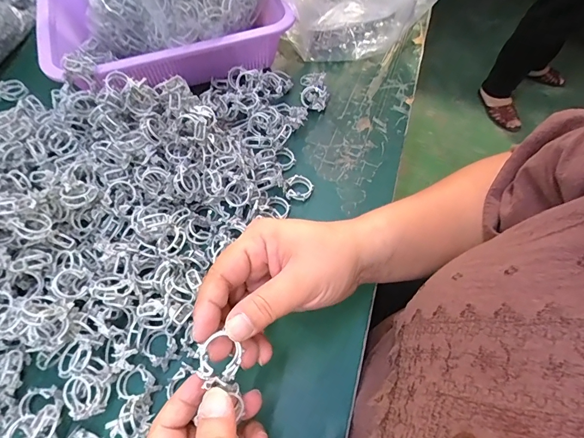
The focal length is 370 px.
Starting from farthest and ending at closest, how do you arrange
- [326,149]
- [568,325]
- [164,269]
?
[326,149]
[164,269]
[568,325]

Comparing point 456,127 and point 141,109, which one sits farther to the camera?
point 456,127

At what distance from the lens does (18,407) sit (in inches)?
11.04

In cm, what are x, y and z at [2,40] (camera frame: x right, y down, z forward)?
(-34.6, -21.4, 44.3)

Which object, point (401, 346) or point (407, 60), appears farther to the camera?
point (407, 60)

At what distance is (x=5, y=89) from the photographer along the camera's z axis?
1.416 feet

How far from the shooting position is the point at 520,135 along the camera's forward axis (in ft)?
4.56

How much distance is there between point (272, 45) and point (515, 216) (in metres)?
0.31

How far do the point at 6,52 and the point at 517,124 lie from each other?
1511mm

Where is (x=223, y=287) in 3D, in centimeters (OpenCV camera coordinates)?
(-4.1, 4.1, 21.9)

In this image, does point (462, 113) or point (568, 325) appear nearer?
point (568, 325)

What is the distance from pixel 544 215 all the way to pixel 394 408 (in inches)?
5.55

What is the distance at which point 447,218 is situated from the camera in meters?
0.28

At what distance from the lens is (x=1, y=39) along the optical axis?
441mm

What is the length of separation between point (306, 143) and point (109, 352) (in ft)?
0.89

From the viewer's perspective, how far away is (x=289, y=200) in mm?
372

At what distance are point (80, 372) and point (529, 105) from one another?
1.62 m

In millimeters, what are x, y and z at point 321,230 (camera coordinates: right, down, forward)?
(19, 8, 238)

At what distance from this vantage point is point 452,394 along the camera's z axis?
0.608ft

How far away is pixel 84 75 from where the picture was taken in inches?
13.69

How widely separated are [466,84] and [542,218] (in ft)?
4.92

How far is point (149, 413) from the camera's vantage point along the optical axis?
28.1 cm

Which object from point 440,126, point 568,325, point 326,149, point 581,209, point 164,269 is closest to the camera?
point 568,325
